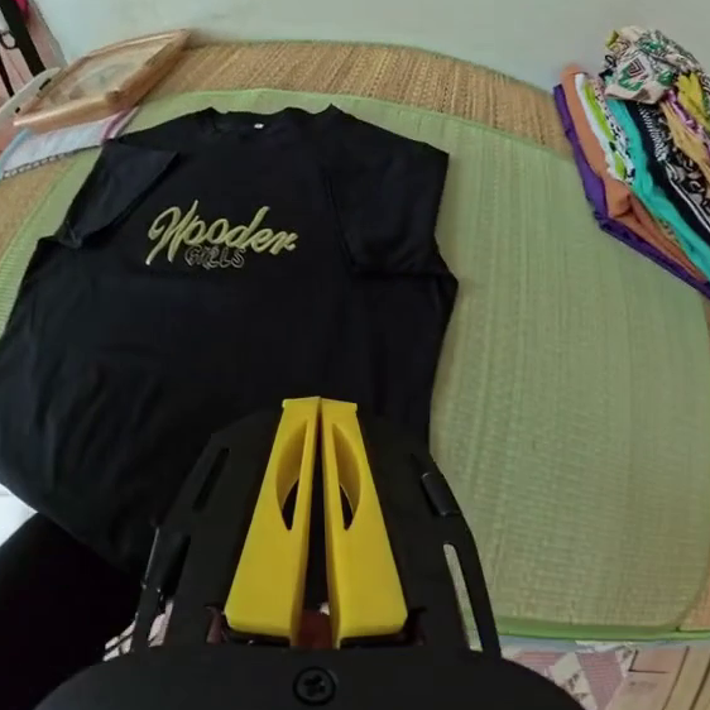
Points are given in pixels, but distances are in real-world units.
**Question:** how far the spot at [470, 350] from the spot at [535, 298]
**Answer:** Roughly 123 mm.

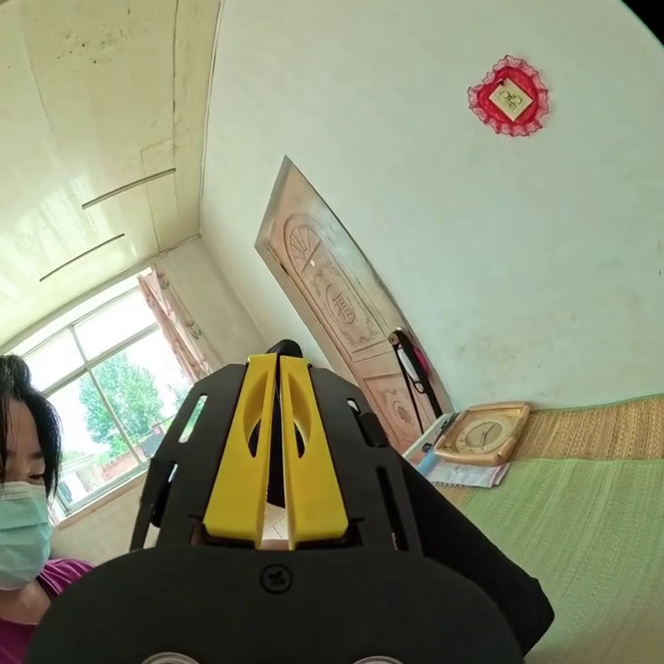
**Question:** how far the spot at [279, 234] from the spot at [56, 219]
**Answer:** Roughly 1954 mm.

